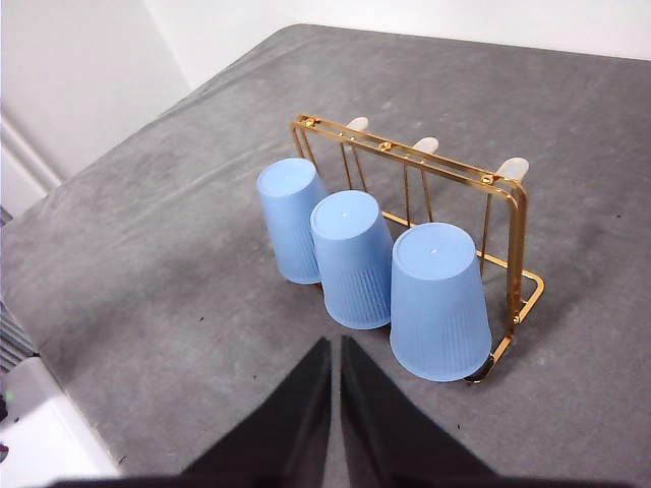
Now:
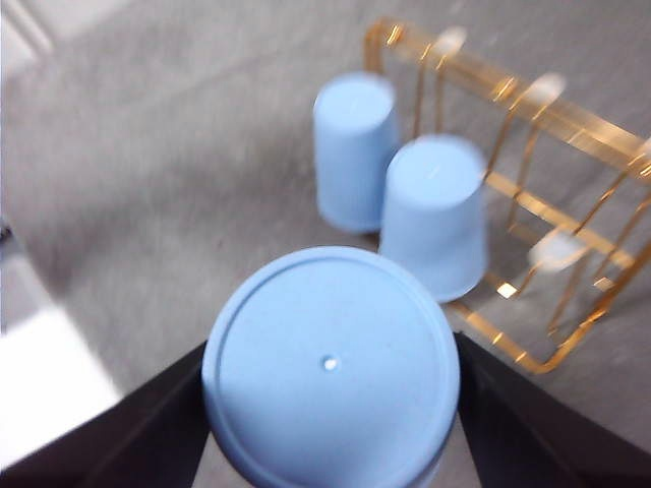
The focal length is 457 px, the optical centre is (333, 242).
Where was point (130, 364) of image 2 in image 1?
[124, 434]
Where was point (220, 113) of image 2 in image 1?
[201, 213]
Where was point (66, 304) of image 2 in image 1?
[71, 389]
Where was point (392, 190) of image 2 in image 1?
[315, 235]
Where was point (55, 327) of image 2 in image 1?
[60, 411]
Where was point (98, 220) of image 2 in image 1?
[99, 314]
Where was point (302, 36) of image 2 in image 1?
[267, 145]
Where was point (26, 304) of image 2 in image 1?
[37, 396]
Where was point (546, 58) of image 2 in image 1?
[462, 132]
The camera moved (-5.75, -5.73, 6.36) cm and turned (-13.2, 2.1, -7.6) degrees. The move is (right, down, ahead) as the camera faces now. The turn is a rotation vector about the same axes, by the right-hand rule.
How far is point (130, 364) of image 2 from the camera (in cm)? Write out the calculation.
Match in image 1: (124, 434)
Lens distortion: small
With the camera's turn undone = (124, 434) rotated by (13.2, -2.1, 7.6) degrees = (101, 293)
Shift in y = 293 - 364 = -71 px
Pixels from centre = 293 - 242 = 51 px
Depth = (focal length × move down - pixels from centre × move ahead) / shift = (457 × (-5.73) - 51 × 6.36) / (-71) = (-2618.61 - 324.36) / (-71) = -2942.97 / (-71) = 41.5 cm
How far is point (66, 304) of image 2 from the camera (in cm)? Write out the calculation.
Match in image 1: (71, 389)
Lens distortion: small
With the camera's turn undone = (71, 389) rotated by (13.2, -2.1, 7.6) degrees = (49, 245)
Shift in y = 245 - 304 = -59 px
Pixels from centre = 245 - 242 = 3 px
Depth = (focal length × move down - pixels from centre × move ahead) / shift = (457 × (-5.73) - 3 × 6.36) / (-59) = (-2618.61 - 19.08) / (-59) = -2637.69 / (-59) = 44.7 cm
